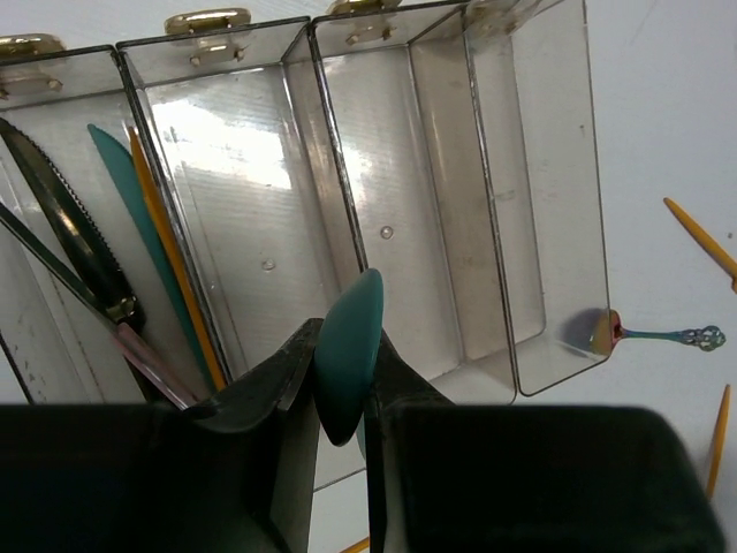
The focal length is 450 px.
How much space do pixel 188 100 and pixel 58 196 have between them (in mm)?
81

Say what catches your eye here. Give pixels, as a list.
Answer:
- containers (507,230)

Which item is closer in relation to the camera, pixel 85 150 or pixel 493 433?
pixel 493 433

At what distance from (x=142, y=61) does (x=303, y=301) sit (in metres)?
0.151

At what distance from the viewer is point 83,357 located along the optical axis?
0.800ft

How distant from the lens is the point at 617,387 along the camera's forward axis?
0.398 meters

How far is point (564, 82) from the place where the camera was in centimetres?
28.7

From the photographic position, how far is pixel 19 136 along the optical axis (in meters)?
0.214

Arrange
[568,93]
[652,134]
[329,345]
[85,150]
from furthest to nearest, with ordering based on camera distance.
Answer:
[652,134], [568,93], [85,150], [329,345]

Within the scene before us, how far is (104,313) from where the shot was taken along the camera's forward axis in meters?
0.226

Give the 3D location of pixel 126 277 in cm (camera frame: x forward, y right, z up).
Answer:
(24.3, -12.7, 0.2)

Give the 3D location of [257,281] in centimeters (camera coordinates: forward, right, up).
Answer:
(27.0, -6.1, 0.0)

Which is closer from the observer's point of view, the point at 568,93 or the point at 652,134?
the point at 568,93

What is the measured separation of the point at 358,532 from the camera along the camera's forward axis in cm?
6.3

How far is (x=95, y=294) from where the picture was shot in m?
0.234

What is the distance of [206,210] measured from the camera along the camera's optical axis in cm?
25.3

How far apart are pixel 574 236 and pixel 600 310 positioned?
52mm

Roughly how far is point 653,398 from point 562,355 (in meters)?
0.172
